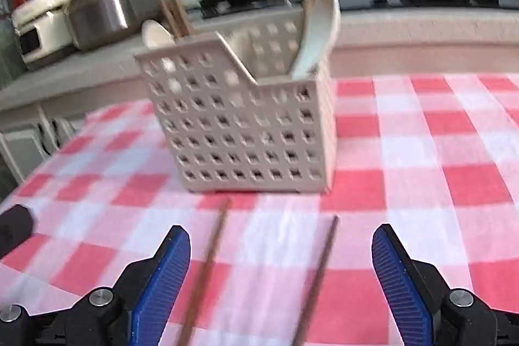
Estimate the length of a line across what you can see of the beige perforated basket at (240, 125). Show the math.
Actual size ≈ 16.7 cm
Edges: (233, 17), (280, 190)
Size in the image = √((280 - 233)² + (190 - 17)²) = 179 px
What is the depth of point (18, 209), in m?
0.128
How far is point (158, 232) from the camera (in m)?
0.279
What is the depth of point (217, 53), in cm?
23.3
